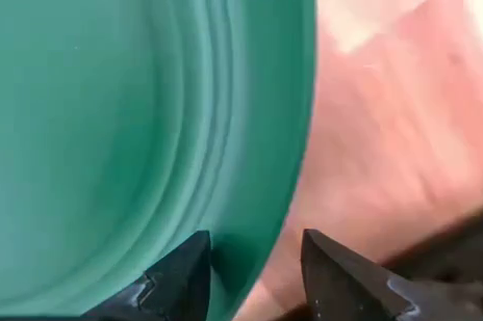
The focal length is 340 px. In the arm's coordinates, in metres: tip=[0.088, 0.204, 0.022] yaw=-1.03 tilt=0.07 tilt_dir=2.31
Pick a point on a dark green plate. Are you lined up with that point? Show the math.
Dark green plate: pixel (103, 114)
Spot straight below the gripper: (262, 232)
Offset right in the image ≈ -0.061 m
Offset up in the image ≈ 0.037 m
Image right, in the arm's axes = (cos(yaw), sin(yaw)) = (cos(-1.03), sin(-1.03)) = (0.515, -0.857)
Image up, in the arm's axes = (-sin(yaw), cos(yaw)) = (0.857, 0.515)
Move = offset right · image right + offset up · image up = -0.061 · (0.515, -0.857) + 0.037 · (0.857, 0.515) = (0.000, 0.071) m
Goal = tip + move = (0.088, 0.204) + (0.000, 0.071) = (0.088, 0.275) m
Distance to move = √(0.000² + 0.071²) = 0.071 m
Lined up (within 0.02 m)? 0.071 ≥ 0.02, so no
